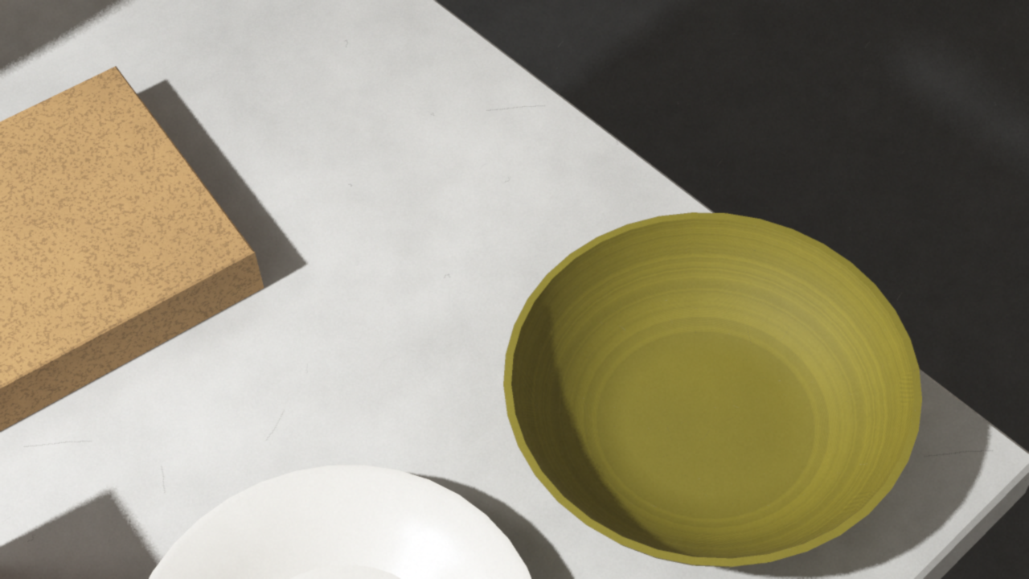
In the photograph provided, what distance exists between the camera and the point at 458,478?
639mm

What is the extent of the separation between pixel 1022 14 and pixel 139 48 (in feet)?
4.435

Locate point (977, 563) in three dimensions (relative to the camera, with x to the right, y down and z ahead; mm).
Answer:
(414, 245, 1498)

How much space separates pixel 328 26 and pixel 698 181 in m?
1.019

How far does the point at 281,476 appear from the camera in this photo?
0.618 meters

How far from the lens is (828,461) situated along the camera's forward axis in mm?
630

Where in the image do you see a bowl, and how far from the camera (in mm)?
[712,389], 655 mm

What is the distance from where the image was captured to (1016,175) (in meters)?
1.752

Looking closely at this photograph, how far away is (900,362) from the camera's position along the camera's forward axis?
0.626 m

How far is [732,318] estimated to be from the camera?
0.669m

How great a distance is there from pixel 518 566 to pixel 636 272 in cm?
13.6

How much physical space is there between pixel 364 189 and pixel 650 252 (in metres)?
0.135

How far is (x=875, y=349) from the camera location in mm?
639

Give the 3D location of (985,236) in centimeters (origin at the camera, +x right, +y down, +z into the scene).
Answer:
(48.1, -5.4, 170.7)

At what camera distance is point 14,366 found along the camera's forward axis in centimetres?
64.3

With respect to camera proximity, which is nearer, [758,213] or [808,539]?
[808,539]

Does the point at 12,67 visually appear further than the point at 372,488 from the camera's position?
Yes

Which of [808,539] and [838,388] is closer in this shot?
[808,539]
